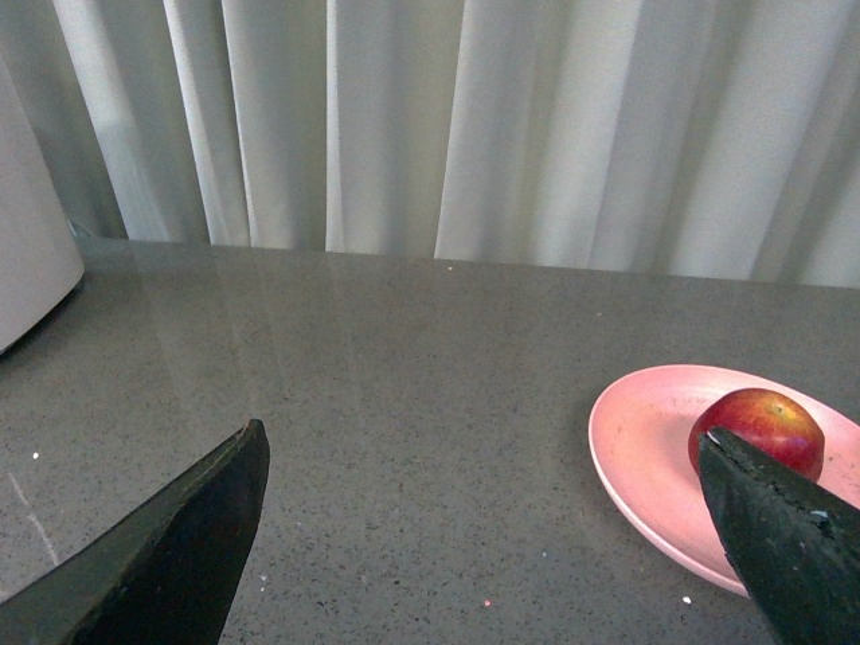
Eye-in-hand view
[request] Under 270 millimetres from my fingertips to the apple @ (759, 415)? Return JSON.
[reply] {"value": false}
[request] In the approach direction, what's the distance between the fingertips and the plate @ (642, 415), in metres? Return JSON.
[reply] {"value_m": 0.286}
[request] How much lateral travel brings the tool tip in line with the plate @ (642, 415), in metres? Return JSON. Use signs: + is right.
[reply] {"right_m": 0.176}
